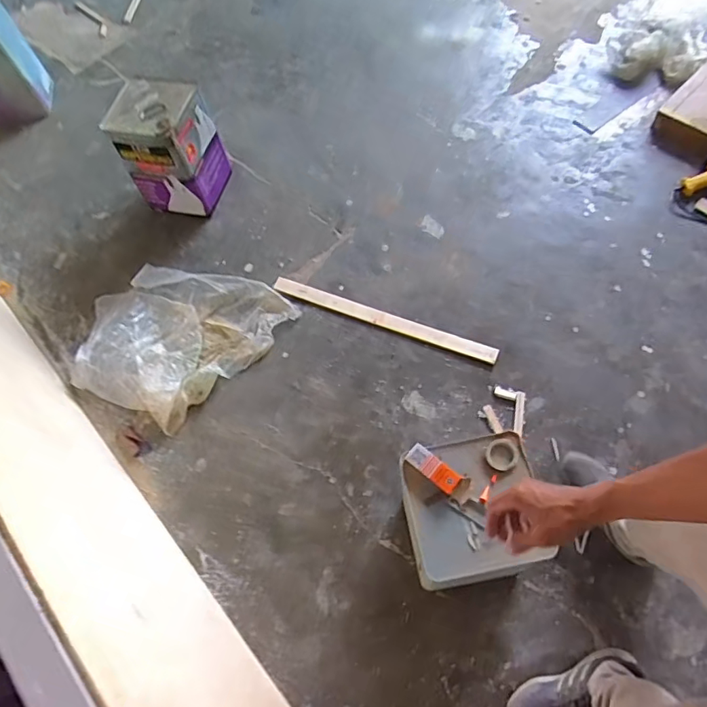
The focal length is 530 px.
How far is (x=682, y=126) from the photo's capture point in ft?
4.885

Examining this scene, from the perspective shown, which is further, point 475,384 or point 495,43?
point 495,43

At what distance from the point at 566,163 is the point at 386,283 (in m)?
0.666

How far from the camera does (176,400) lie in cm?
139.8

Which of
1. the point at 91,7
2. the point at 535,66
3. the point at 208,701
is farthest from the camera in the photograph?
the point at 91,7

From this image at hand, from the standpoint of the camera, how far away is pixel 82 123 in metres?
1.967

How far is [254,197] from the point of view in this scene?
1.701 meters

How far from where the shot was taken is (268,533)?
1.270m

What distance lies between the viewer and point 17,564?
687mm

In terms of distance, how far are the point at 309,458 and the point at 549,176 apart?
43.22 inches

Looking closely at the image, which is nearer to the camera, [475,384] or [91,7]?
[475,384]

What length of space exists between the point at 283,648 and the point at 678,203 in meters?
1.529

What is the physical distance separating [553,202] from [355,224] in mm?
596

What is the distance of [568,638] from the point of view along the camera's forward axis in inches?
43.55

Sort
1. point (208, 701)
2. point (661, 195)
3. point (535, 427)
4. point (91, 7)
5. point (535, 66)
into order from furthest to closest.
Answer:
point (91, 7) > point (535, 66) > point (661, 195) > point (535, 427) > point (208, 701)

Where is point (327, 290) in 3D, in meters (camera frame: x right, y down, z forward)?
(-0.076, -0.183, 1.537)

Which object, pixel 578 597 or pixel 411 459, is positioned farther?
pixel 578 597

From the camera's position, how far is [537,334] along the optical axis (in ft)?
4.549

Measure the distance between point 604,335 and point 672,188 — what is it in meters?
0.496

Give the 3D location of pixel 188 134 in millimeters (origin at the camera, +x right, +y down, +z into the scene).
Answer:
(-467, -620, 1492)

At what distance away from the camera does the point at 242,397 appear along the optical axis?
4.668 feet

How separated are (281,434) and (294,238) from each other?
62.7 cm

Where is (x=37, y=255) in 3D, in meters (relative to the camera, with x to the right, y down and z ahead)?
(-1.006, -0.312, 1.684)
